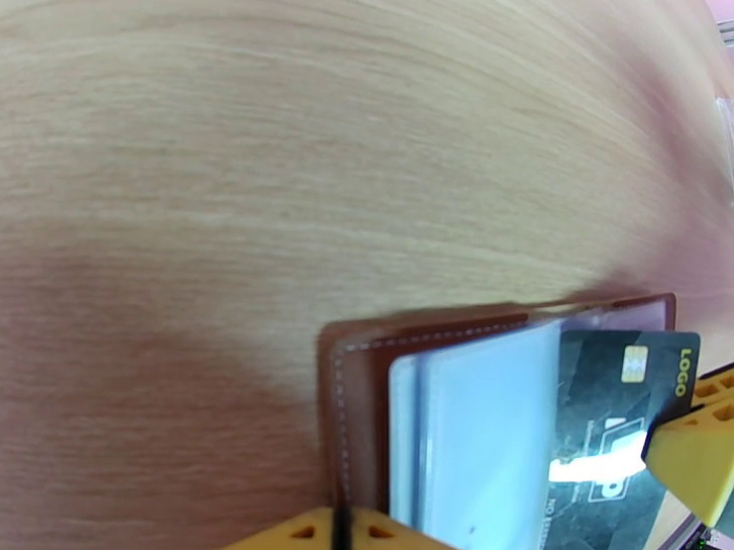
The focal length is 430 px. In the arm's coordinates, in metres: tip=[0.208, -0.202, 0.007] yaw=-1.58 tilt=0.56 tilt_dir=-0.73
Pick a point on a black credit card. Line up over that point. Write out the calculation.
Black credit card: pixel (626, 379)
Going straight down, the gripper lands at: (339, 514)
Gap right in the picture ≈ 0.086 m
Gap up in the picture ≈ 0.027 m
Picture right, in the arm's axes = (cos(yaw), sin(yaw)) = (cos(-1.58), sin(-1.58)) = (-0.009, -1.000)
Picture up, in the arm's axes = (-sin(yaw), cos(yaw)) = (1.000, -0.009)
Move = gap right * picture right + gap up * picture up = 0.086 * (-0.009, -1.000) + 0.027 * (1.000, -0.009) = (0.026, -0.086) m
Target = tip + move = (0.208, -0.202) + (0.026, -0.086) = (0.234, -0.288) m
Length of the move = sqrt(0.026^2 + (-0.086)^2) = 0.090 m
Lined up before the move (within 0.02 m)? 0.090 >= 0.02, so no
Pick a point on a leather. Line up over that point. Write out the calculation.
Leather: pixel (359, 350)
Going straight down, the gripper lands at: (339, 514)
Gap right in the picture ≈ 0.004 m
Gap up in the picture ≈ 0.040 m
Picture right, in the arm's axes = (cos(yaw), sin(yaw)) = (cos(-1.58), sin(-1.58)) = (-0.009, -1.000)
Picture up, in the arm's axes = (-sin(yaw), cos(yaw)) = (1.000, -0.009)
Move = gap right * picture right + gap up * picture up = 0.004 * (-0.009, -1.000) + 0.040 * (1.000, -0.009) = (0.040, -0.004) m
Target = tip + move = (0.208, -0.202) + (0.040, -0.004) = (0.248, -0.206) m
Length of the move = sqrt(0.040^2 + (-0.004)^2) = 0.040 m
Lined up before the move (within 0.02 m)? 0.040 >= 0.02, so no
